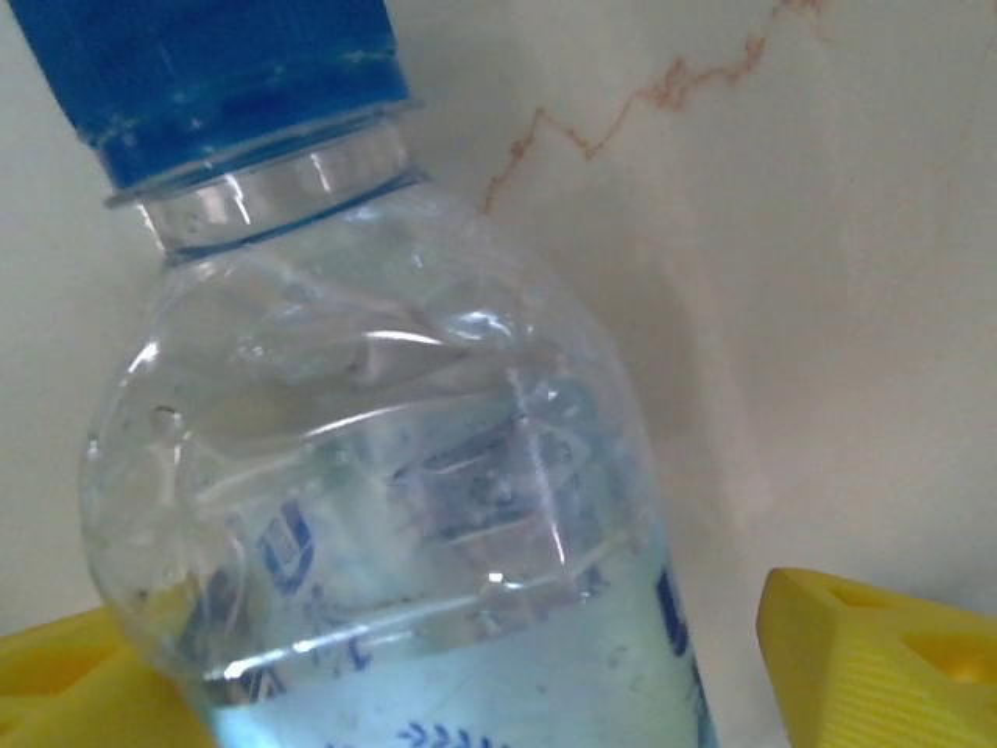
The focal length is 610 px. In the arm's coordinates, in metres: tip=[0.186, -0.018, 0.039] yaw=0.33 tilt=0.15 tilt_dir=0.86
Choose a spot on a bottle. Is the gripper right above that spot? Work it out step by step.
Bottle: pixel (371, 507)
Going straight down, the gripper lands at: (491, 507)
Error right in the image ≈ -0.017 m
Error up in the image ≈ 0.030 m
Image right, in the arm's axes = (cos(yaw), sin(yaw)) = (cos(0.33), sin(0.33)) = (0.946, 0.324)
Image up, in the arm's axes = (-sin(yaw), cos(yaw)) = (-0.324, 0.946)
Move = error right × image right + error up × image up = -0.017 × (0.946, 0.324) + 0.030 × (-0.324, 0.946) = (-0.026, 0.023) m
Goal = tip + move = (0.186, -0.018) + (-0.026, 0.023) = (0.160, 0.005) m
Distance to move = √((-0.026)² + 0.023²) = 0.035 m
Lined up (within 0.02 m)? 0.035 ≥ 0.02, so no
